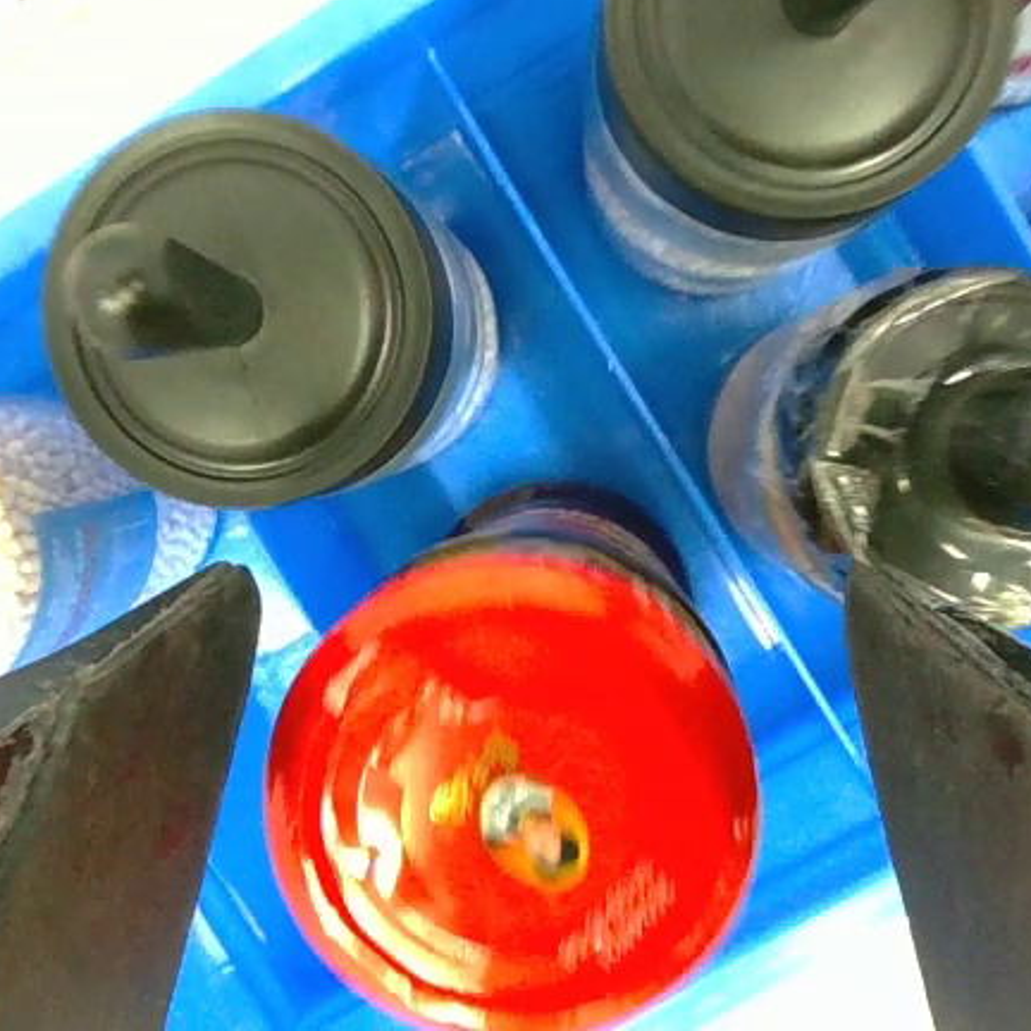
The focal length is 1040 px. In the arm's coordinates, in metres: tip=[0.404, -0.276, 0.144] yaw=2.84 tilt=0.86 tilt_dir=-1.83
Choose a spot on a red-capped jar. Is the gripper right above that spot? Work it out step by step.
Red-capped jar: pixel (511, 810)
Where the gripper would land: (546, 592)
Offset right in the image ≈ -0.004 m
Offset up in the image ≈ -0.025 m
Image right, in the arm's axes = (cos(yaw), sin(yaw)) = (cos(2.84), sin(2.84)) = (-0.955, 0.297)
Image up, in the arm's axes = (-sin(yaw), cos(yaw)) = (-0.297, -0.955)
Move = offset right × image right + offset up × image up = -0.004 × (-0.955, 0.297) + (-0.025) × (-0.297, -0.955) = (0.011, 0.023) m
Target = tip + move = (0.404, -0.276) + (0.011, 0.023) = (0.415, -0.253) m
Length of the move = √(0.011² + 0.023²) = 0.025 m
Lined up (within 0.02 m)? 0.025 ≥ 0.02, so no
